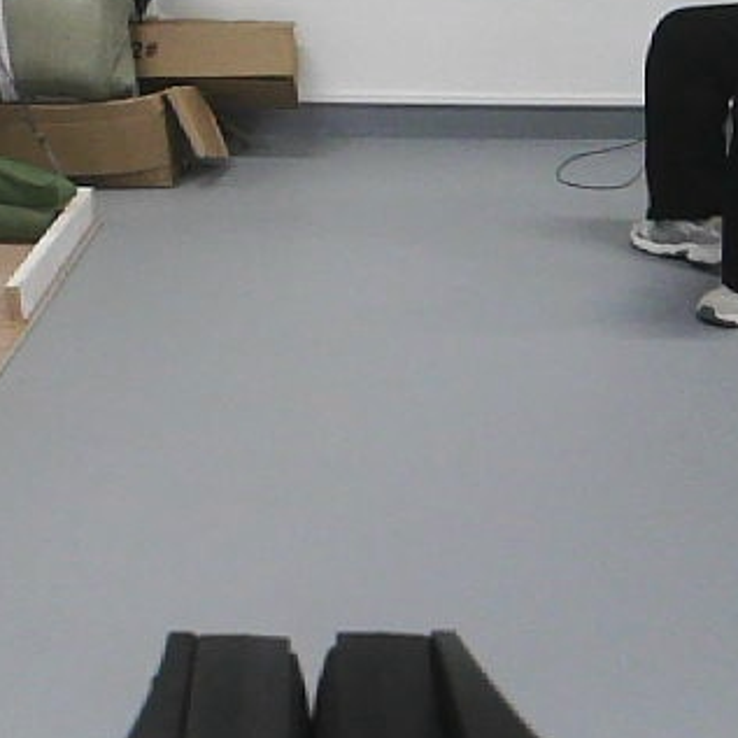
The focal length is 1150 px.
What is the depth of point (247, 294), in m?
2.546
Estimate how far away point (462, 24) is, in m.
3.463
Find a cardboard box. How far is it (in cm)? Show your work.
Location: (236, 64)
Edge pixels: (215, 22), (215, 108)
Apparent span = 108 − 22 = 86 px
Actual span ≈ 23.8 cm
Distance from the camera = focal length × actual span ÷ apparent span = 1150 × 23.8 ÷ 86 = 318.3 cm
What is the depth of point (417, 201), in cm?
309.9
